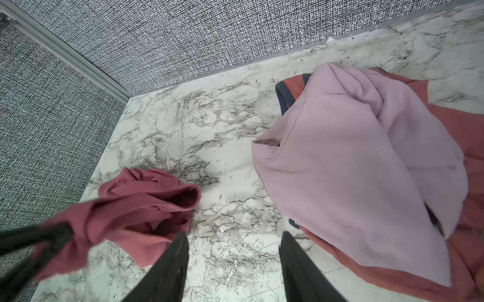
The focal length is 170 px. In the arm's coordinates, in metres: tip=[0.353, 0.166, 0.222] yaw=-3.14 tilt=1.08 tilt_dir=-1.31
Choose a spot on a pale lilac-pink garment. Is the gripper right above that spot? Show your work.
Pale lilac-pink garment: pixel (358, 156)
Where the gripper would land: (294, 250)
Offset right in the picture ≈ 0.101 m
Offset up in the picture ≈ 0.084 m
Picture right, in the arm's axes = (cos(yaw), sin(yaw)) = (cos(-3.14), sin(-3.14)) = (-1.000, -0.002)
Picture up, in the arm's axes = (-sin(yaw), cos(yaw)) = (0.002, -1.000)
Move = offset right · picture right + offset up · picture up = 0.101 · (-1.000, -0.002) + 0.084 · (0.002, -1.000) = (-0.101, -0.084) m
Target = tip + move = (0.353, 0.166) + (-0.101, -0.084) = (0.252, 0.082) m
Length of the move = √((-0.101)² + (-0.084)²) = 0.131 m
Lined up (within 0.02 m)? 0.131 ≥ 0.02, so no
